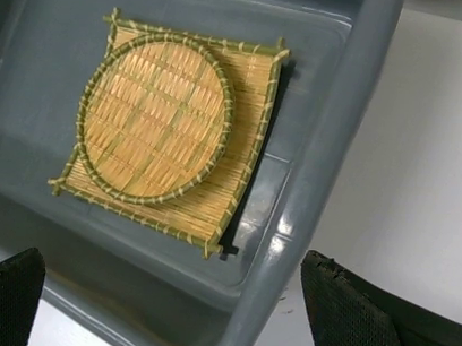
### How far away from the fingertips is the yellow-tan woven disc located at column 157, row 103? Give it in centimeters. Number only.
33.8

